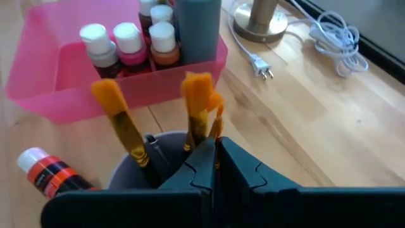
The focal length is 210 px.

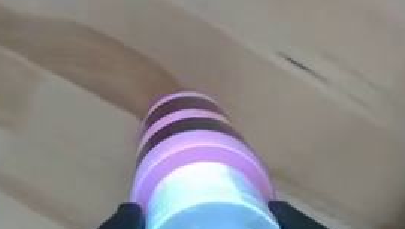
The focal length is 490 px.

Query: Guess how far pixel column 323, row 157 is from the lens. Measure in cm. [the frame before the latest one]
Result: 25.3 cm
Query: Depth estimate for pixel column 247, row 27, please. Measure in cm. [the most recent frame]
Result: 18.8 cm
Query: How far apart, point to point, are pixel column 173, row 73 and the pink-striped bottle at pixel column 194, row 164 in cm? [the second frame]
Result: 9.0 cm
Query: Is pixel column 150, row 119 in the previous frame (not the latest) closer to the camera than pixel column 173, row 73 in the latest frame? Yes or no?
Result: no
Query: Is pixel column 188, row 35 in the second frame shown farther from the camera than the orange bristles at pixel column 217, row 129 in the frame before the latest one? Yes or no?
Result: yes
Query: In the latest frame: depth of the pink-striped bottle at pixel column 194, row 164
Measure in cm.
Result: 10.2 cm
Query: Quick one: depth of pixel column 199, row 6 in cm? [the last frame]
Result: 18.4 cm
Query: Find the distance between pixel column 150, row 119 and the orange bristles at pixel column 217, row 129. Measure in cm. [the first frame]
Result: 19.0 cm
